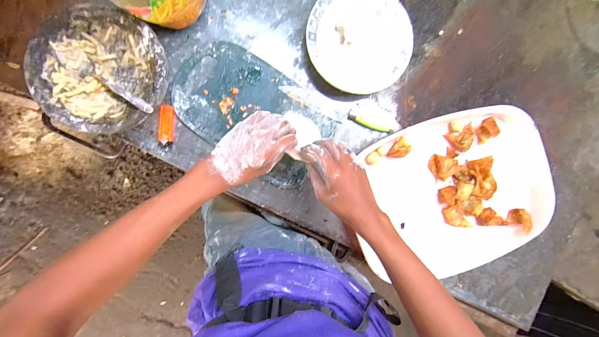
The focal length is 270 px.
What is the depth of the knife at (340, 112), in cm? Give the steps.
Opposite edges: (286, 94), (399, 124)
Physical size across the view ≈ 23.2 cm
Apparent size = sqrt((399 - 286)^2 + (124 - 94)^2) = 117 px
Distance from the camera = focal length * physical size / apparent size = 270 * 23.2 / 117 = 53.5 cm
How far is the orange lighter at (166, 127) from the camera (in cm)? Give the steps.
Opposite edges: (167, 104), (165, 145)
Physical size across the view ≈ 7.4 cm
Apparent size = sqrt((167 - 165)^2 + (145 - 104)^2) = 41 px
Distance from the camera = focal length * physical size / apparent size = 270 * 7.4 / 41 = 48.7 cm
